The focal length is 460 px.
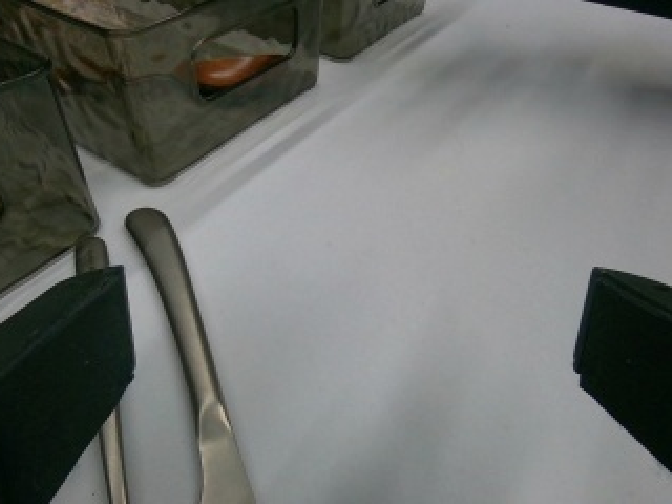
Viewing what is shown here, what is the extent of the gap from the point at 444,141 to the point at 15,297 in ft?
0.77

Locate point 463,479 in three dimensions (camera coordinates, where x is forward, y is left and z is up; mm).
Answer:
(146, -40, -72)

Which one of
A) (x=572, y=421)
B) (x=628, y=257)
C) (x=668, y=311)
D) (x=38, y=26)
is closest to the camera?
(x=668, y=311)

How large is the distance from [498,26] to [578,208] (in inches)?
9.78

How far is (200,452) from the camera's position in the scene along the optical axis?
0.14m

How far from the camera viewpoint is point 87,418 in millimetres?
74

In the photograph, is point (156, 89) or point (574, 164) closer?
point (156, 89)

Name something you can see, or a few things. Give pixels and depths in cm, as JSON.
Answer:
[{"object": "fork", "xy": [93, 253], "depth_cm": 19.0}, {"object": "tabletop", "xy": [500, 211], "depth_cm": 24.0}, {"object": "knife", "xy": [185, 328], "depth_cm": 16.9}]

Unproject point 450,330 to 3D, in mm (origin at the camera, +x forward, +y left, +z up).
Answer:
(185, -46, -32)

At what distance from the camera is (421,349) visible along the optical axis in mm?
178

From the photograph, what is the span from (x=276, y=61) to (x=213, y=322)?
0.551ft

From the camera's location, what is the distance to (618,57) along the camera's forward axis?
15.29 inches

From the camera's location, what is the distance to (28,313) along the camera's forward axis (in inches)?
2.76

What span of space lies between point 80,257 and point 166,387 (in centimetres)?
7.4

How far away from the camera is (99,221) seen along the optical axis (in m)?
0.21

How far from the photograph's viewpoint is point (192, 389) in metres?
0.15

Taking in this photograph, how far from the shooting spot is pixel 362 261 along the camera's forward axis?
0.21 m

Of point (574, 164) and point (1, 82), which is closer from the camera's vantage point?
point (1, 82)
